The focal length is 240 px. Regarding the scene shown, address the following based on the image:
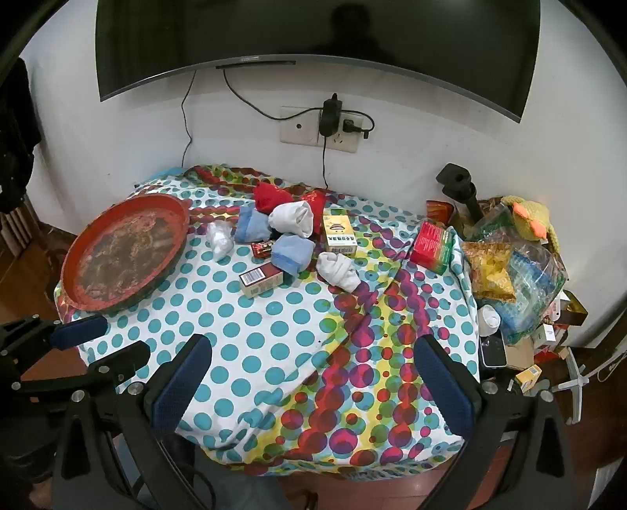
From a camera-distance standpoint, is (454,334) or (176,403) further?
(454,334)

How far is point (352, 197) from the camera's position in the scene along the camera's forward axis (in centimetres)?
54.1

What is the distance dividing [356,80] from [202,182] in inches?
17.59

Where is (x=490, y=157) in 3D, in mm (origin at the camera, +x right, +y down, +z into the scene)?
(381, -233, 376)

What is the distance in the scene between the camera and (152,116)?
1.522ft

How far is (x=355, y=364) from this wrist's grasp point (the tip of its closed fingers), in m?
0.196

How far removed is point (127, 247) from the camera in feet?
1.302

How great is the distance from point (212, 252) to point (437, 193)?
0.495m

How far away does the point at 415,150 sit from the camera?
429mm

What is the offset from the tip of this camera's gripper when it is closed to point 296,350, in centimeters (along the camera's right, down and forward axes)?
(-2.2, 7.4, 17.3)

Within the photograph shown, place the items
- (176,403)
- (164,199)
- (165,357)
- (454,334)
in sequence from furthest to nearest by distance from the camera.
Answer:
(164,199), (454,334), (165,357), (176,403)

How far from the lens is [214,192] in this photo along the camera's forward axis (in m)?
0.525

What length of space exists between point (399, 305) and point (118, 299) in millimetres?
440

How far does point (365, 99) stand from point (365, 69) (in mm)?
65

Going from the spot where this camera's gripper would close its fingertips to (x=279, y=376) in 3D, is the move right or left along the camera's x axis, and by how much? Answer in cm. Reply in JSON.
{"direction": "left", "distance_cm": 4.3}

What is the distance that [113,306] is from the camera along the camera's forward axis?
275 mm

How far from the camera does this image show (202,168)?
1.800ft

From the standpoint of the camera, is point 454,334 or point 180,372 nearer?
point 180,372

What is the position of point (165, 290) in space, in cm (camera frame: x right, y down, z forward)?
(-24.4, 3.9, 34.4)

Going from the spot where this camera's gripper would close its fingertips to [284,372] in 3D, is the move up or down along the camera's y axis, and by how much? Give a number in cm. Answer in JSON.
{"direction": "down", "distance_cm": 9.6}

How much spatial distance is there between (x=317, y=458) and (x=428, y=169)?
0.548 m

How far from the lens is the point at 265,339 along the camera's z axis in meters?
0.311

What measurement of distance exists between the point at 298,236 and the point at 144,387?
34.0 cm

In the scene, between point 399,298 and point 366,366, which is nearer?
point 366,366

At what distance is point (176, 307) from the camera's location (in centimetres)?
32.6

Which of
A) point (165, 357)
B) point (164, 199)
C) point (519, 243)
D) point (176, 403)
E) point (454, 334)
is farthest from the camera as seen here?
point (164, 199)

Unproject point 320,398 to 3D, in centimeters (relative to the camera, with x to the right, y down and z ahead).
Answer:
(0.9, 15.9, 26.1)
